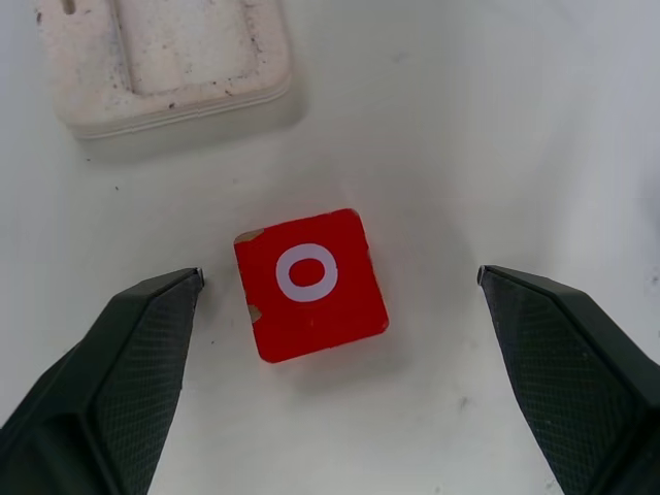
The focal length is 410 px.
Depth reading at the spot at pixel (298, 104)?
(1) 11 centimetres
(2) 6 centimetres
(1) 11 centimetres
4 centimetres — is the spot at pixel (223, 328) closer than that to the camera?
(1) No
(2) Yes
(1) No
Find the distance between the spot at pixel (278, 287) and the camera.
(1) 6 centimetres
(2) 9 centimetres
(2) 9 centimetres
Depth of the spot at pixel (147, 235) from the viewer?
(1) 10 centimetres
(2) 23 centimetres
(1) 10 centimetres
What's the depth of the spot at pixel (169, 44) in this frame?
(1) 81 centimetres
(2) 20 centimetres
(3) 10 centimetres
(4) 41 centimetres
(3) 10 centimetres
